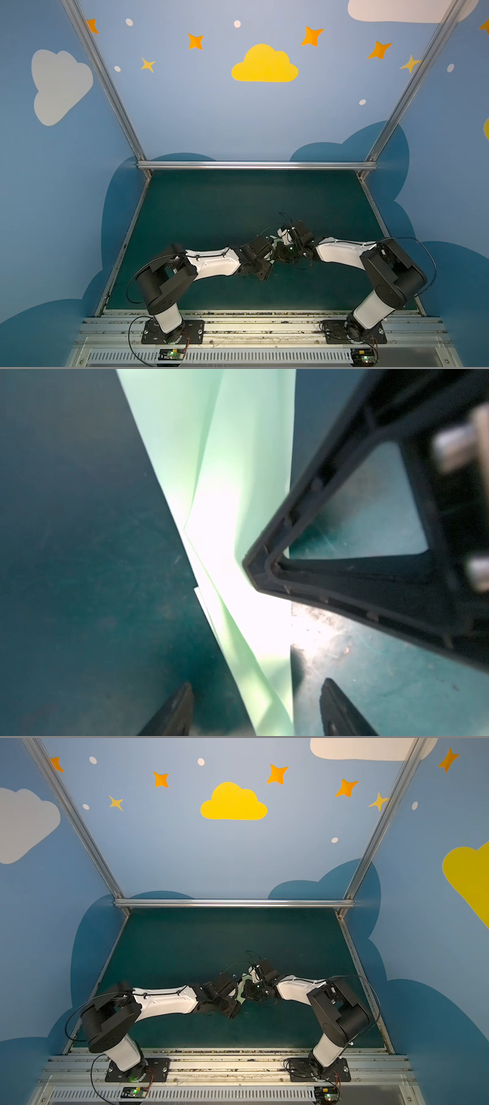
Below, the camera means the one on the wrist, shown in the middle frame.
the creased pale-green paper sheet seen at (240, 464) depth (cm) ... 10.1
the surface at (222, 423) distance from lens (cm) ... 10.0
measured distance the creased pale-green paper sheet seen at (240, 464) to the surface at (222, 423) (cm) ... 1.9
